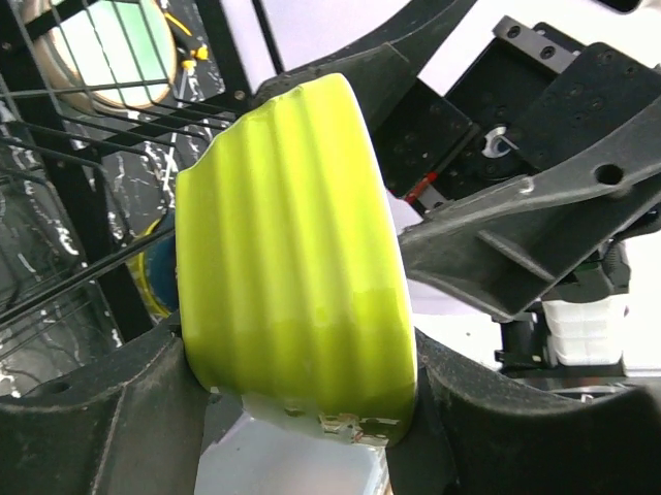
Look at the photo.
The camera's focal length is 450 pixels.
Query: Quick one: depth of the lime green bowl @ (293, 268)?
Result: 0.091 meters.
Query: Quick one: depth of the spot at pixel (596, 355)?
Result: 0.453 meters.
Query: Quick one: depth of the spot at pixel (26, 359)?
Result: 0.350 meters.
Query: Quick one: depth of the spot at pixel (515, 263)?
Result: 0.170 meters.
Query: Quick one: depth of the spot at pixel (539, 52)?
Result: 0.198 meters.
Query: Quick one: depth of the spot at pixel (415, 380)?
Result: 0.090 meters.
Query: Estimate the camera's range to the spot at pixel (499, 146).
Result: 0.201 meters.
